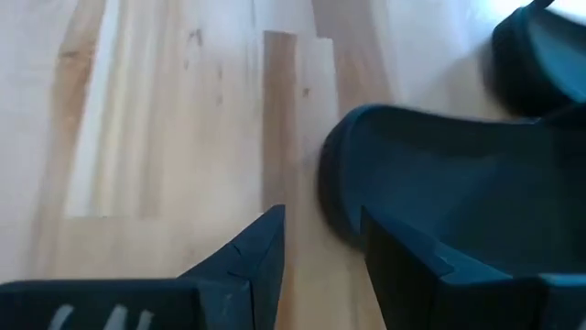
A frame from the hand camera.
<question>From this vantage point, how far off is the black rubber slide @ (544, 88) (centimeters)?</question>
<answer>19.6 centimeters</answer>
<question>Which way must you shift to be aligned with the black rubber slide @ (544, 88): left or right?</question>
<answer>Right</answer>
<question>Determine the vertical component, in the gripper camera image, of the black rubber slide @ (544, 88)'s offset from the gripper's pointing line. Use centimeters.</question>
<answer>Up: 3.6 centimeters</answer>
